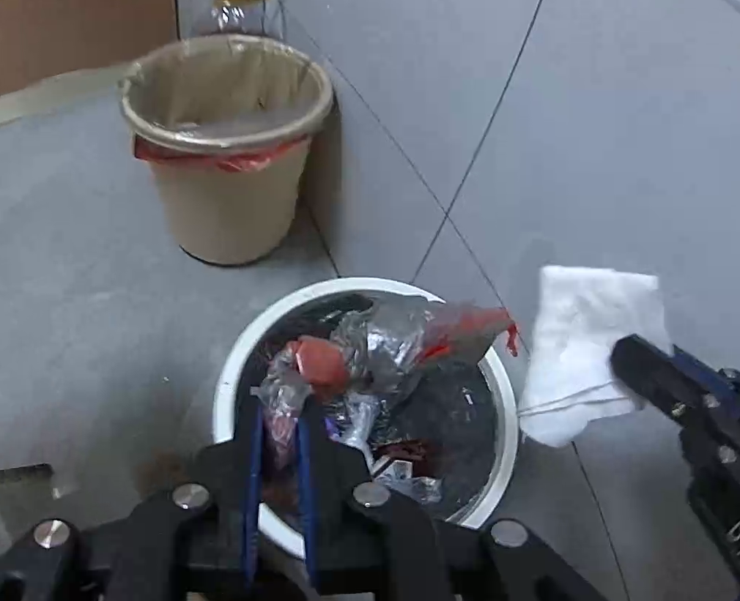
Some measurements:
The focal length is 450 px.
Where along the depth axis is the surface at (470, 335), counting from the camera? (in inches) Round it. 7 in
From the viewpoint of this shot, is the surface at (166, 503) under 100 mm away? yes
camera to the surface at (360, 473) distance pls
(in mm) 88 mm
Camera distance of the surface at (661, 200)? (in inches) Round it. 9 in
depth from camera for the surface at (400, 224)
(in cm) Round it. 51 cm
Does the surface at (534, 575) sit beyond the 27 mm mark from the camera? yes
